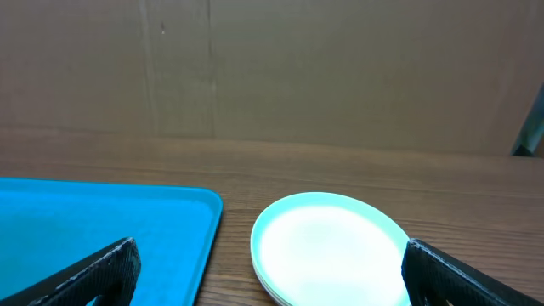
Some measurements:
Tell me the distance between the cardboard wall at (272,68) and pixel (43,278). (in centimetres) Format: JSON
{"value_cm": 48.4}
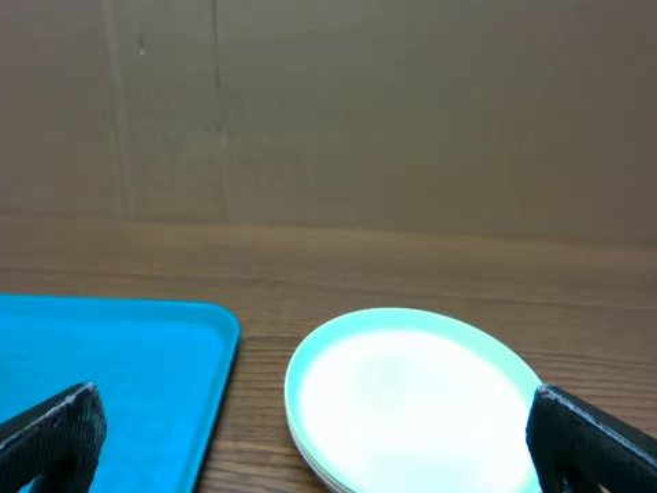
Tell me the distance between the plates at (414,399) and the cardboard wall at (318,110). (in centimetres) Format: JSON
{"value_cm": 38.4}
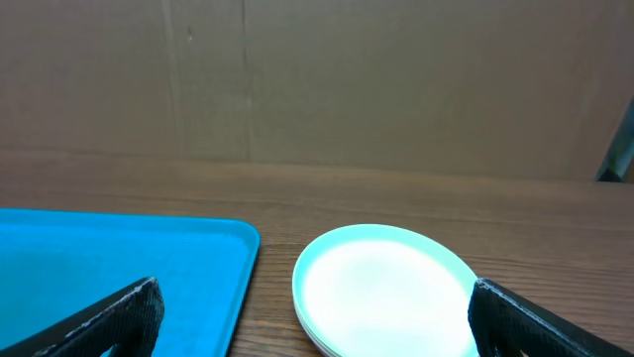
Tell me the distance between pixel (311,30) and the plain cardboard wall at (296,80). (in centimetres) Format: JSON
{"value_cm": 8.7}
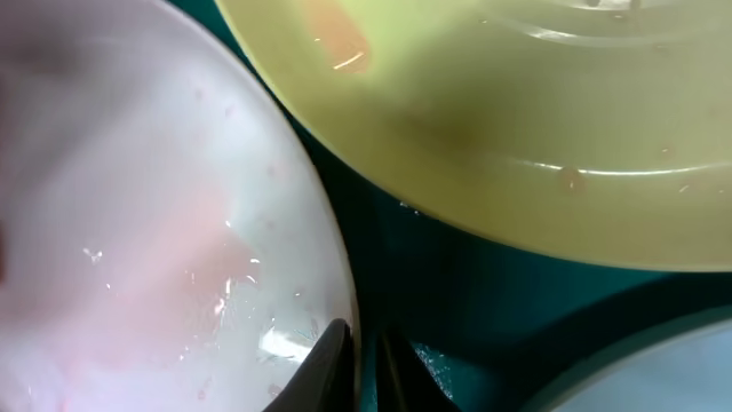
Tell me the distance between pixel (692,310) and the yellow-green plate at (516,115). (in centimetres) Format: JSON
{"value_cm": 6.4}
